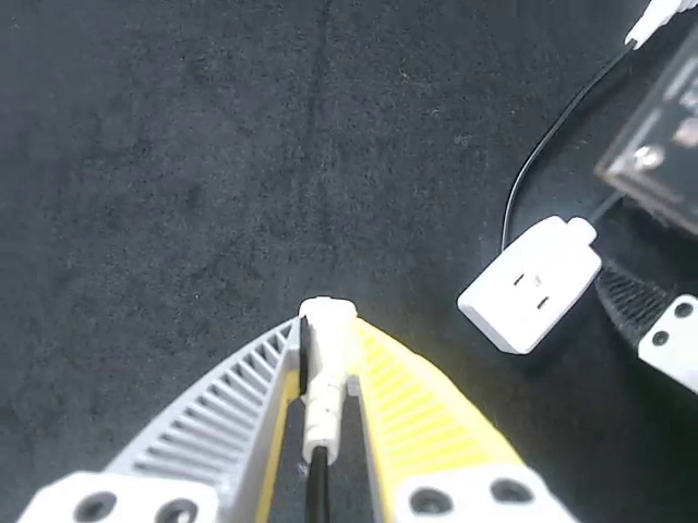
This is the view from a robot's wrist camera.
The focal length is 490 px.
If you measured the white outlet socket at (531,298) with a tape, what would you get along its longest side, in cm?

~6.1 centimeters

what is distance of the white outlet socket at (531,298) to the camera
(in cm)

~18.4 centimeters

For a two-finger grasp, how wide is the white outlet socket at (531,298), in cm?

~3.1 centimeters

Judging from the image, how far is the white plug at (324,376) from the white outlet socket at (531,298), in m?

~0.096 meters

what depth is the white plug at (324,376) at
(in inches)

~5.0 inches

